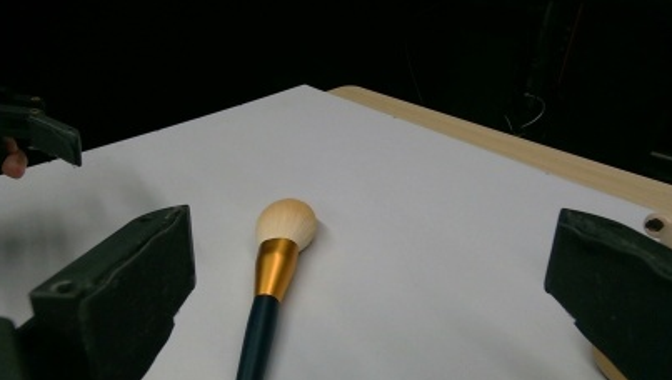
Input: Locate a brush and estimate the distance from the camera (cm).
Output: column 275, row 265, 23.9 centimetres
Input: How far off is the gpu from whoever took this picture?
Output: This photo doesn't show any gpu.
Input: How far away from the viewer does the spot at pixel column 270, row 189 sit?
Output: 35.3 centimetres
